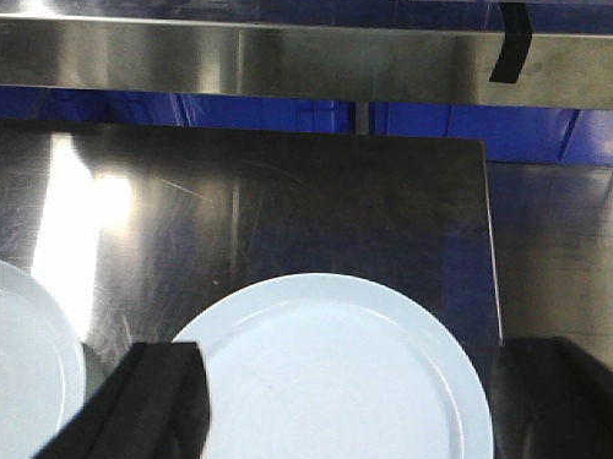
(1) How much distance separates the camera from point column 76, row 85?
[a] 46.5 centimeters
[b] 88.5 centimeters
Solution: a
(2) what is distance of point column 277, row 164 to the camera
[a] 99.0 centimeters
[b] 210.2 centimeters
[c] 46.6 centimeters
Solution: c
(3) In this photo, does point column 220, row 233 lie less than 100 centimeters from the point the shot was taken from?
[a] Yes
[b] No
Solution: a
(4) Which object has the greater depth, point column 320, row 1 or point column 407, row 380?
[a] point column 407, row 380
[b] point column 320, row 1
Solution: b
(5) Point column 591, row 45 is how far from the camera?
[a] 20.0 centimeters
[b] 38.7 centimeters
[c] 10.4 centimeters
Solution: b
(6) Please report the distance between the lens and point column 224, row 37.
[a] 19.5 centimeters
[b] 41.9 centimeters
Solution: b
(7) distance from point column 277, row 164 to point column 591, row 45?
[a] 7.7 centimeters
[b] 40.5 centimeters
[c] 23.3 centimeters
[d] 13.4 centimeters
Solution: c
